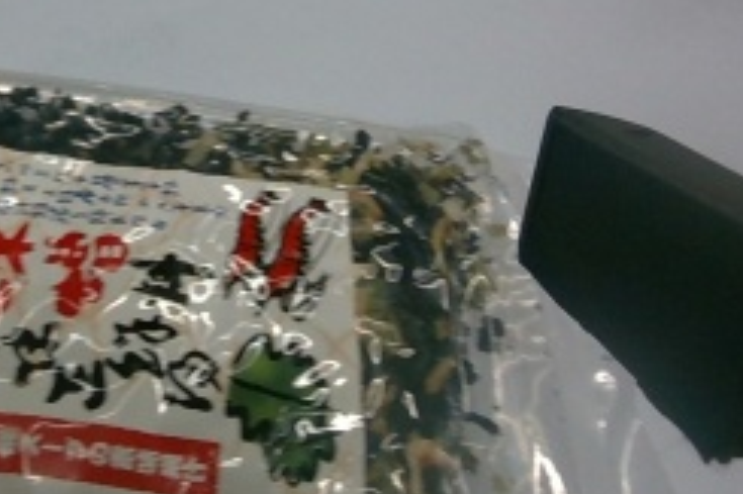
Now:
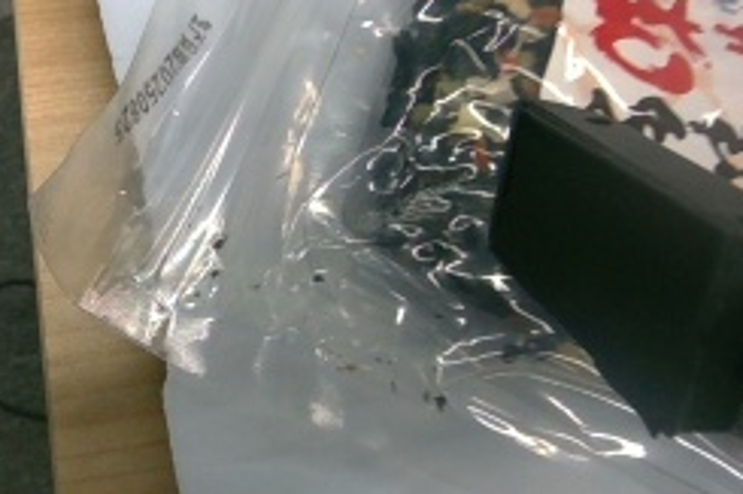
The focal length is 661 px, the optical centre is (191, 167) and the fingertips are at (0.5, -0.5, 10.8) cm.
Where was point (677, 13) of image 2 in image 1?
[18, 238]
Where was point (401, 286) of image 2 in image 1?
out of view
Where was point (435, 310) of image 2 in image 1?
out of view
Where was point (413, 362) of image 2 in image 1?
out of view
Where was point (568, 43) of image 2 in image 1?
out of view
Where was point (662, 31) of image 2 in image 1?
out of view
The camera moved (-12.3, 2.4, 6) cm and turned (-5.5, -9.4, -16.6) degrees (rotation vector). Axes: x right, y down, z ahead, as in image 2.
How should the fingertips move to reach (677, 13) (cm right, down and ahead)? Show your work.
Same point in image 1: (18, 238)
Lens distortion: small
With the camera's turn undone = (18, 238) rotated by (5.5, 9.4, 16.6) degrees = (125, 139)
Shift in x = 125 - 677 = -552 px
Pixels from centre = 125 - 191 = -66 px
Depth = (focal length * move right - pixels from centre * move ahead) / shift = (661 * (-12.3) - (-66) * 6) / (-552) = (-8130.3 - (-396)) / (-552) = -7734.3 / (-552) = 14.0 cm
Right of the camera = (x - centre x) * depth / focal length = (677 - 191) * 14.0 / 661 = 10.3 cm
Down from the camera = (y - centre y) * depth / focal length = (13 - 167) * 14.0 / 661 = -3.3 cm
From the fingertips = (right, down, depth) - fingertips = (10.3, -3.3, 14.0) - (0.5, -0.5, 10.8) = (9.8, -2.8, 3.2) cm
Between the fingers? no
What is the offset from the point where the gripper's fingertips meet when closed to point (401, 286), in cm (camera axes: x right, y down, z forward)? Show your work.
Same point in image 1: out of view, so can't triangulate
Depth by eye ≈ 11.7 cm
Right of the camera = (x - centre x) * depth / focal length = (401 - 191) * 11.7 / 661 = 3.7 cm
Down from the camera = (y - centre y) * depth / focal length = (286 - 167) * 11.7 / 661 = 2.1 cm
From the fingertips = (right, down, depth) - fingertips = (3.7, 2.1, 11.7) - (0.5, -0.5, 10.8) = (3.2, 2.6, 0.9) cm
Between the fingers? no
